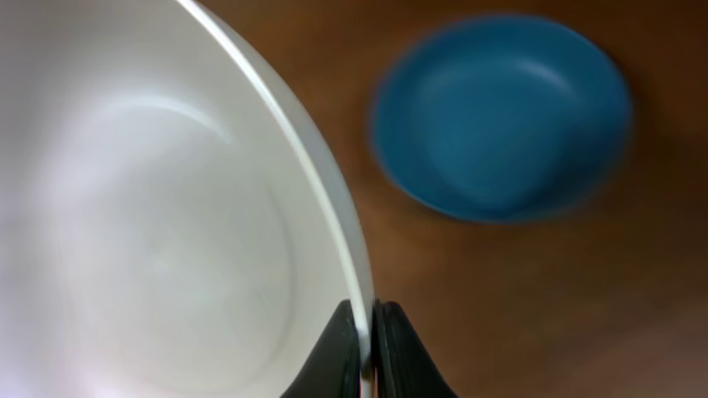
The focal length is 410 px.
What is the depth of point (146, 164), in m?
0.148
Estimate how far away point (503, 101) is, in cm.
39.3
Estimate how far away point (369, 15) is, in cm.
49.7
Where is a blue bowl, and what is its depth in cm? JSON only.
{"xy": [502, 111], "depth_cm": 38.8}
